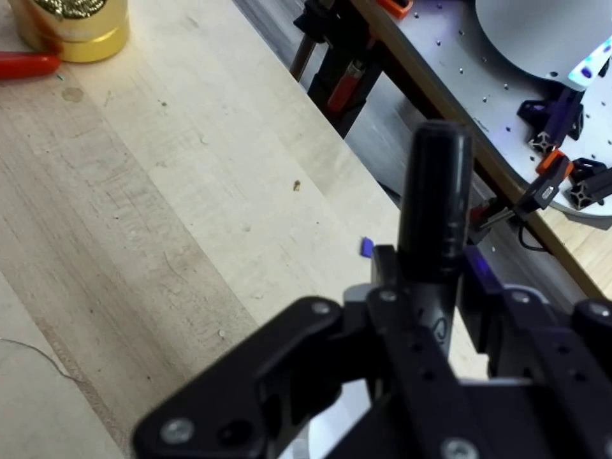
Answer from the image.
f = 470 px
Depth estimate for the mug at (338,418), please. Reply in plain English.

Roughly 27.4 centimeters.

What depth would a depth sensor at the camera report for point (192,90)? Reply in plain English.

Maybe 33.7 centimeters.

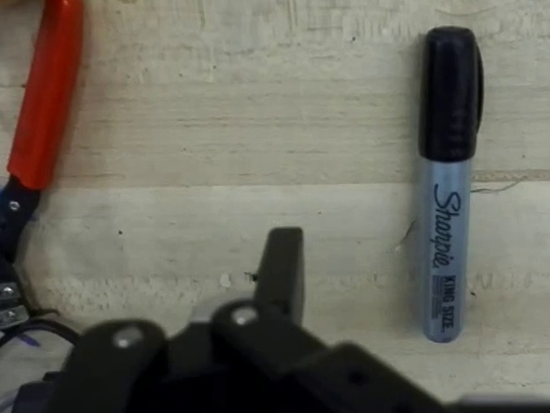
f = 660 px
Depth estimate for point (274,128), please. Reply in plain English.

Roughly 28.0 centimeters.

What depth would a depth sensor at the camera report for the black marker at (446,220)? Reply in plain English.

Maybe 26.3 centimeters.

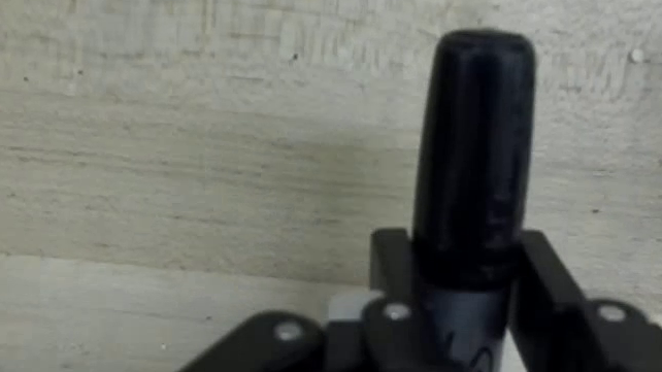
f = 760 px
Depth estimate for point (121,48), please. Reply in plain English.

Roughly 20.3 centimeters.

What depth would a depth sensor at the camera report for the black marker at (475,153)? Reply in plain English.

Maybe 14.7 centimeters.

